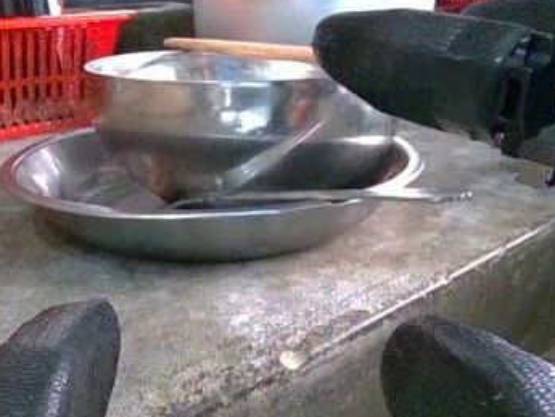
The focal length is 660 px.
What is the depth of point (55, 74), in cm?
47.5
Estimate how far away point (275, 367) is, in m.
0.19
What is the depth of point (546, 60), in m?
0.17
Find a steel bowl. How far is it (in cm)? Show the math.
Pixel: (187, 116)
Edge pixels: (100, 135), (336, 94)
Apparent span = √((336 − 100)² + (135 − 94)²) = 240 px
Real span ≈ 9.9 cm
Distance = focal length × real span / apparent span = 660 × 9.9 / 240 = 27.2 cm
